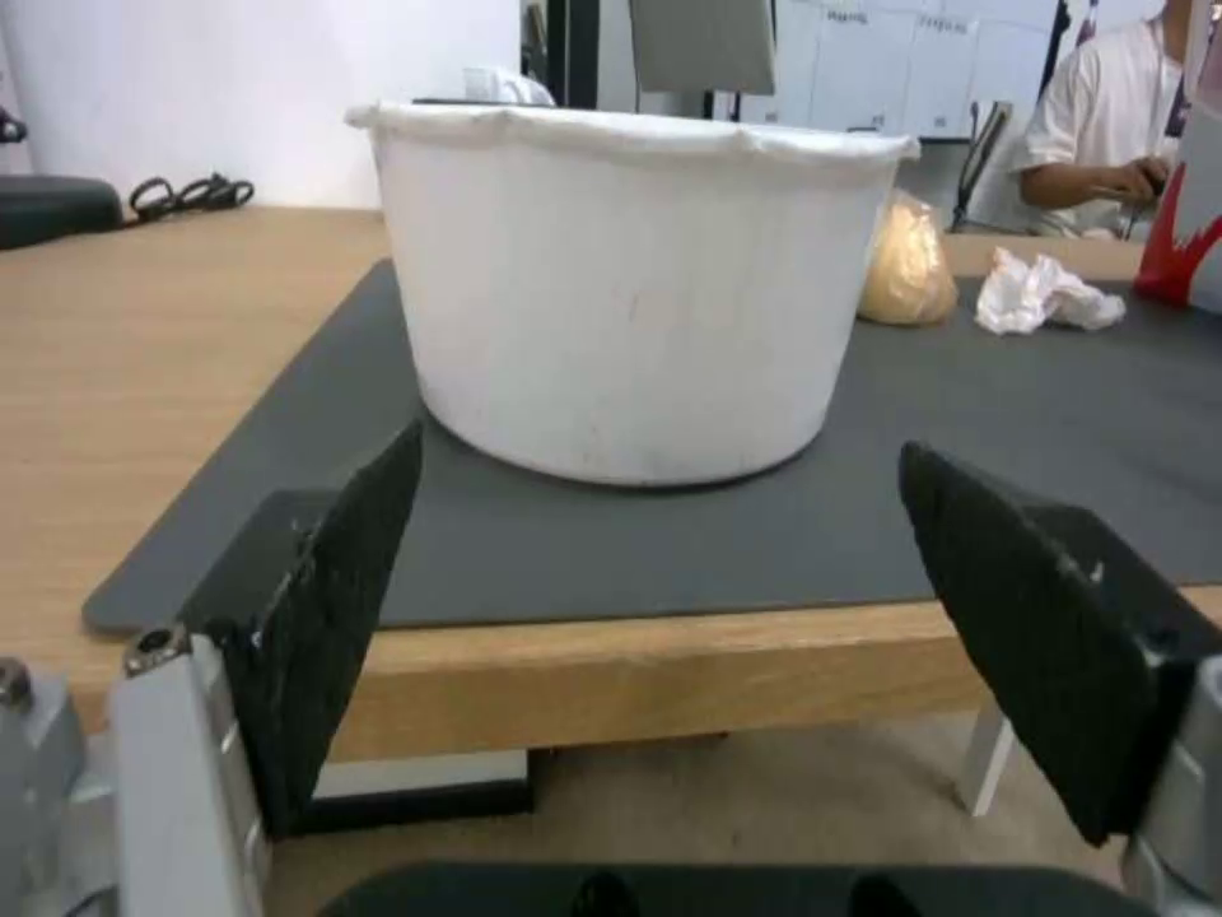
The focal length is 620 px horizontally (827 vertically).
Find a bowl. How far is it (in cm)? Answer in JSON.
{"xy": [630, 280], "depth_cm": 19.4}
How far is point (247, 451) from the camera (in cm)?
23.5
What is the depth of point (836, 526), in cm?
22.0
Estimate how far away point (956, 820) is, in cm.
112.1
